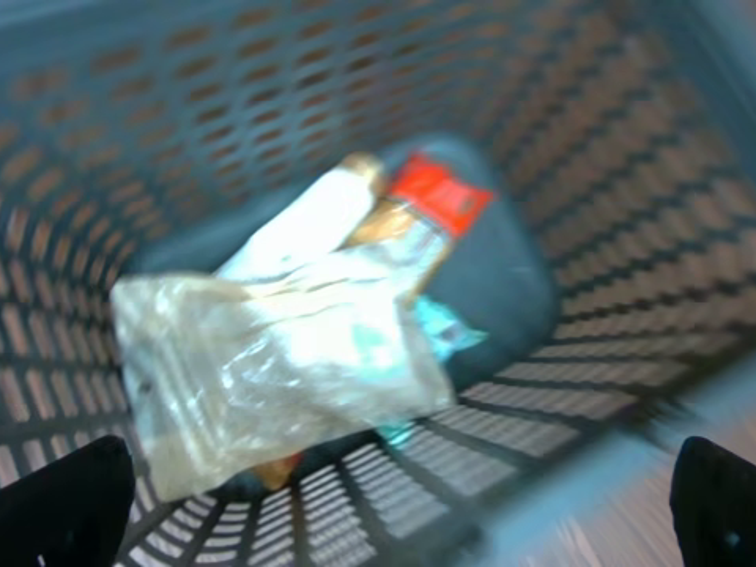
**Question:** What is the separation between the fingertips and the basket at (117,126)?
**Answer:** About 28.4 cm

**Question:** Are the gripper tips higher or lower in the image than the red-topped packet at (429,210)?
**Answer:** Lower

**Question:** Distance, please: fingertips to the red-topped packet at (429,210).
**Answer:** About 35.9 cm

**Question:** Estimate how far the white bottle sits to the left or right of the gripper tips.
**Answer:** Left by 6.7 cm

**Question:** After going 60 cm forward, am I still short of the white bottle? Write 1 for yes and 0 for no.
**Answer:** 0

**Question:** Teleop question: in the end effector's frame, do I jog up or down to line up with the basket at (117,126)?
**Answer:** Up

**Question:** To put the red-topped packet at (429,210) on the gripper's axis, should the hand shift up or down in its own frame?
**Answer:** Down

